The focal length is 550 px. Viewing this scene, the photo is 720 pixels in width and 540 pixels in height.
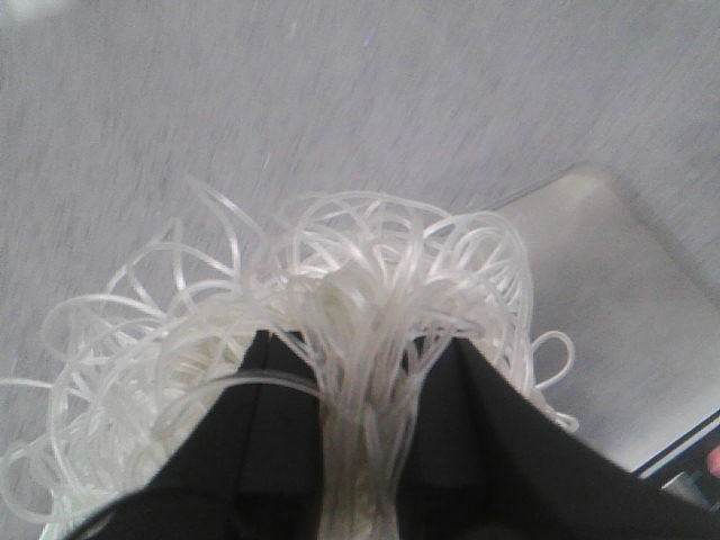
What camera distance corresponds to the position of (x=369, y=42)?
1.374 ft

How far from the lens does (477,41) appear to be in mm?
423

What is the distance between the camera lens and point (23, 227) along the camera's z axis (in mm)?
326

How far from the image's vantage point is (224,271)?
29.7cm

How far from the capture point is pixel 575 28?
436mm

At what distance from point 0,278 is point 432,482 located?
31.3 cm

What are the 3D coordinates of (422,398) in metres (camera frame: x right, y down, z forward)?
(0.011, 0.026, 0.095)

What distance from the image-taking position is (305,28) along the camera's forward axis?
423 mm

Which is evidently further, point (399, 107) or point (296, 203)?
point (399, 107)

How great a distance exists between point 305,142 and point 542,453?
1.030 feet

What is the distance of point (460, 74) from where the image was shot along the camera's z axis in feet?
1.327

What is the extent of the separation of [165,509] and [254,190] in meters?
0.291

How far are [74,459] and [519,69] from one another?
1.209 ft

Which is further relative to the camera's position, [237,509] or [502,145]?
[502,145]

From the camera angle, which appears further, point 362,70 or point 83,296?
point 362,70

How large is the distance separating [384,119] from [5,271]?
247 millimetres

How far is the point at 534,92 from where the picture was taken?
39.8 cm

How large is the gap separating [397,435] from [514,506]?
26 millimetres

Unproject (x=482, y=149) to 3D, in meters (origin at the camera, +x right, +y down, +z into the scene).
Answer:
(0.081, -0.064, 0.369)

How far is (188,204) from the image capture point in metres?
0.339

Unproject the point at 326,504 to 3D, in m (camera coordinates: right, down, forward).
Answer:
(-0.006, 0.047, 0.102)

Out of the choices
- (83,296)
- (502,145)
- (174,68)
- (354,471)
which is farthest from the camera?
(174,68)

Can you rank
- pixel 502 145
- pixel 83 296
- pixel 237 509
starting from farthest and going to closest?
pixel 502 145
pixel 83 296
pixel 237 509
